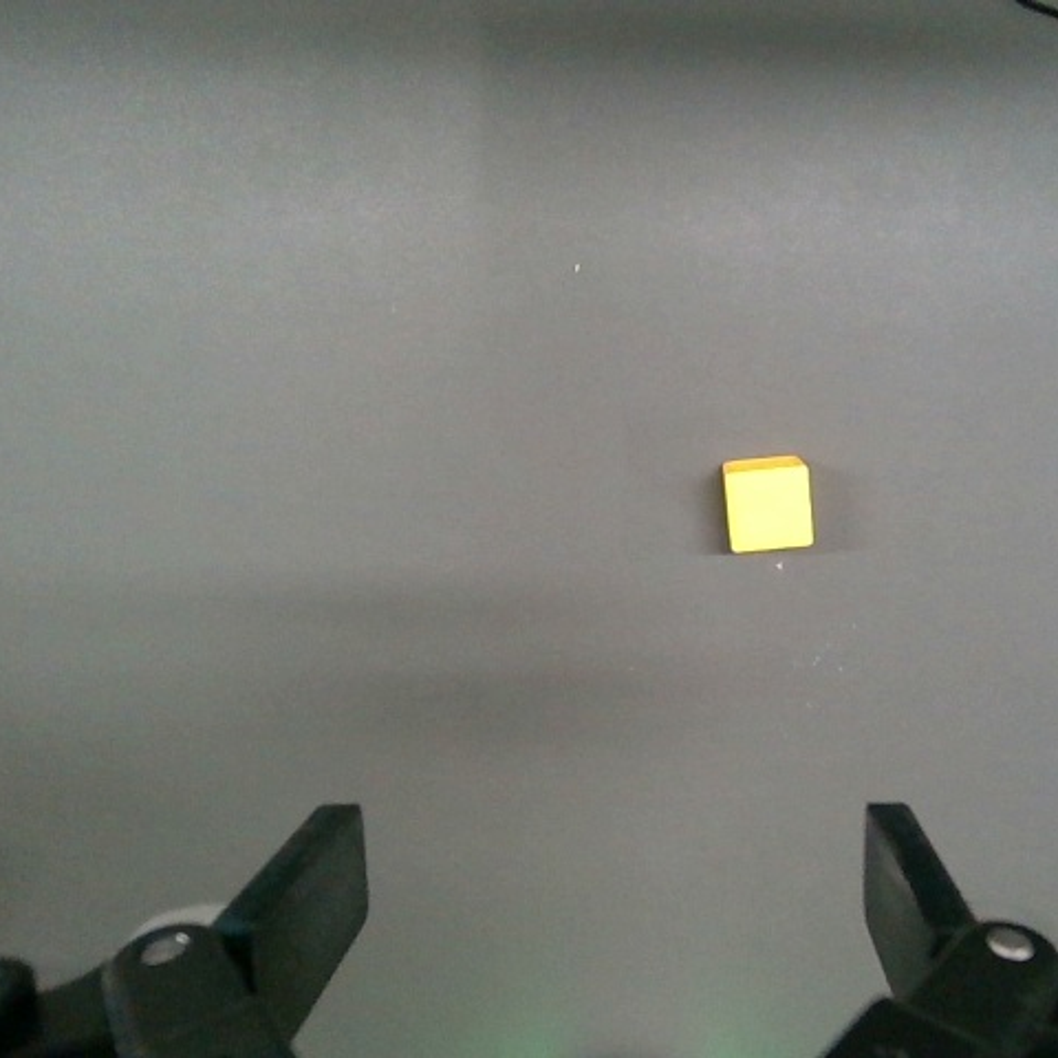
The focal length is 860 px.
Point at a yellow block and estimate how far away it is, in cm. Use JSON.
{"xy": [768, 490], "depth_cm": 51.7}
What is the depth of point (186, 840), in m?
0.638
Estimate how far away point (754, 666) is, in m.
0.595
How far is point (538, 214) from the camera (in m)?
0.534
